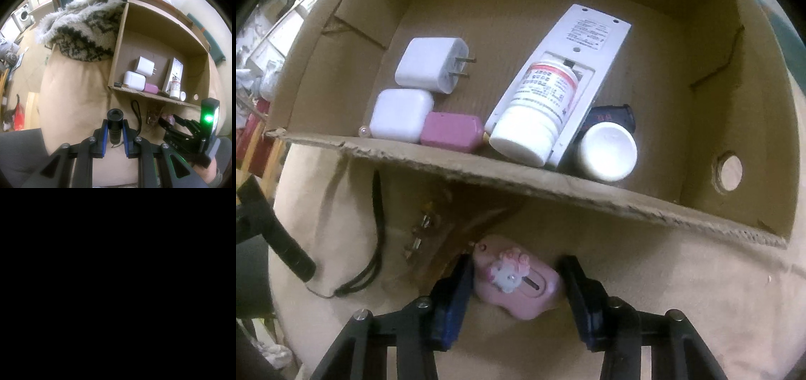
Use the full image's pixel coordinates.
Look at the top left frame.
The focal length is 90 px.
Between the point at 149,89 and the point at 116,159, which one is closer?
the point at 116,159

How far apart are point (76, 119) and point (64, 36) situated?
8.33 inches

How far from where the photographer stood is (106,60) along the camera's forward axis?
219 millimetres

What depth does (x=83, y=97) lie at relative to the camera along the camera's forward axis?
0.626 ft

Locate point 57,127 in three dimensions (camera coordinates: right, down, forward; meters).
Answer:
(-0.130, 0.067, 0.166)

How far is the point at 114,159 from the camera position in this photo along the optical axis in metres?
0.168

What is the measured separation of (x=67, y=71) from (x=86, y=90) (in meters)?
0.078

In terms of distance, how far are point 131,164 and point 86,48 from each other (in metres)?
0.310

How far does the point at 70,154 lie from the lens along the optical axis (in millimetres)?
58

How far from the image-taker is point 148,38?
20.7cm

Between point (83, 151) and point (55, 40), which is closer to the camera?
point (83, 151)

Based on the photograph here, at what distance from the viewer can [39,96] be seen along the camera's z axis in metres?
0.176

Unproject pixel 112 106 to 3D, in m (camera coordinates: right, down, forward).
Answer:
(-0.005, 0.019, 0.196)

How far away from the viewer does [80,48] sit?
0.194 m

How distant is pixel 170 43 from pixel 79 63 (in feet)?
0.908

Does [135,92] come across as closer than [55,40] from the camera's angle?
Yes

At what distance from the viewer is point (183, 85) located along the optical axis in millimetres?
236
